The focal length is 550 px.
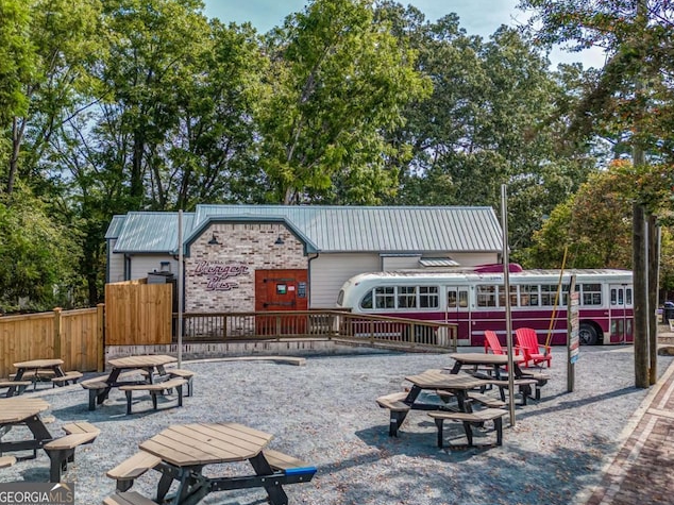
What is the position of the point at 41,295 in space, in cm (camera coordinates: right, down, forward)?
(-1250, 180, 2335)

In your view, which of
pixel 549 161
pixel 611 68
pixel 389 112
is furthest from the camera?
pixel 549 161

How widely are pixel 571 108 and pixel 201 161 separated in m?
26.7

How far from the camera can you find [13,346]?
42.7 ft

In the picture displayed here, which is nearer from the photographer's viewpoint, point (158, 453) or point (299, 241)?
point (158, 453)

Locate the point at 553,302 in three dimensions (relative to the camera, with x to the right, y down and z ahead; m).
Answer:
(7.28, 1.68, 18.52)

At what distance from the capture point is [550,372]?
13.2 metres

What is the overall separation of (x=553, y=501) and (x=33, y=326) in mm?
12133

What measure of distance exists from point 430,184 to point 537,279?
17.6 meters

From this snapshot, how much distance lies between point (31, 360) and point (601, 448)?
1190 cm

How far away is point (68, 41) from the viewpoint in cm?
2300

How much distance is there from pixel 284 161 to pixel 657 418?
76.4 ft

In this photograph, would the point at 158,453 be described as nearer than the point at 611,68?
Yes

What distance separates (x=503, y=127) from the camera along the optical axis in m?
35.4

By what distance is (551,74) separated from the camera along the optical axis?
125 ft

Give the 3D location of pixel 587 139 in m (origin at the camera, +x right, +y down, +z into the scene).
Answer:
(4.22, -1.90, 9.28)

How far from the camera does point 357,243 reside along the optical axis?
22.9 m

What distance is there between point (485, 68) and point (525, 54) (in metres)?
2.65

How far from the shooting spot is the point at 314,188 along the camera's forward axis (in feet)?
108

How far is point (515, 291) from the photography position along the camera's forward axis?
60.4 ft

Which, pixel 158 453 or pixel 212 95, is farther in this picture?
pixel 212 95

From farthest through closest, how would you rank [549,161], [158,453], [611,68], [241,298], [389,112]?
[549,161], [389,112], [241,298], [611,68], [158,453]

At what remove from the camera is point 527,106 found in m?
36.7
